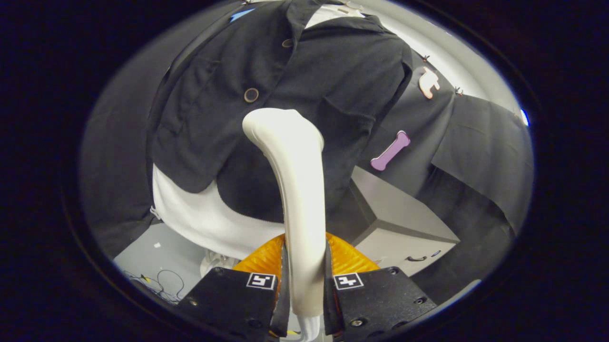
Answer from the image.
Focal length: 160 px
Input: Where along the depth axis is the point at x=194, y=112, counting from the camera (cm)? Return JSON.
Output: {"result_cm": 15.8}
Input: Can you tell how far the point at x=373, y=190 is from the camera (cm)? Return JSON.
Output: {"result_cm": 32.1}
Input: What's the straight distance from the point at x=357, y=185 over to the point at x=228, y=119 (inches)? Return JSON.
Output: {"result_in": 9.7}
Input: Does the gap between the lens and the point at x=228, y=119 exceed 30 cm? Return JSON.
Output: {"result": false}
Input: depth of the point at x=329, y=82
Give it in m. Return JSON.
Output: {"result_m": 0.175}
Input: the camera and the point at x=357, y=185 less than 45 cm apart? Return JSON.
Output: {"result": true}
